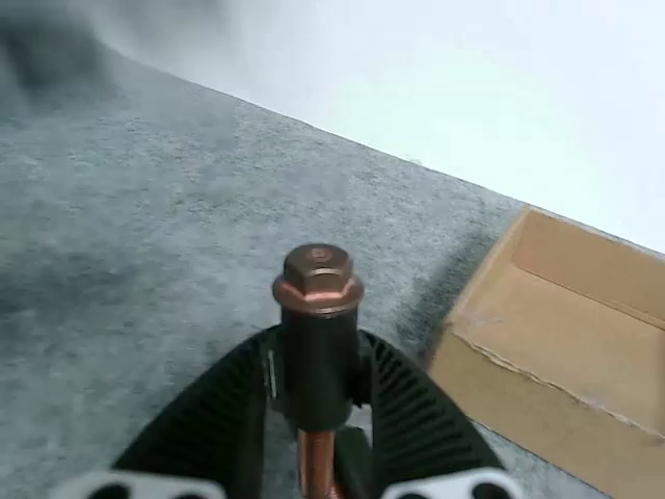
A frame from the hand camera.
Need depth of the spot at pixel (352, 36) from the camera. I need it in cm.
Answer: 48.0 cm
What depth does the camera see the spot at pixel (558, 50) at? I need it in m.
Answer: 0.414 m
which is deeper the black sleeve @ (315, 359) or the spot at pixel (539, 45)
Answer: The spot at pixel (539, 45)
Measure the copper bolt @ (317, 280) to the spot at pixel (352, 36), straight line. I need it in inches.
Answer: 17.1 in
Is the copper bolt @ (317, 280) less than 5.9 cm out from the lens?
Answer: No
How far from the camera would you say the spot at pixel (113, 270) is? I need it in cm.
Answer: 29.3 cm
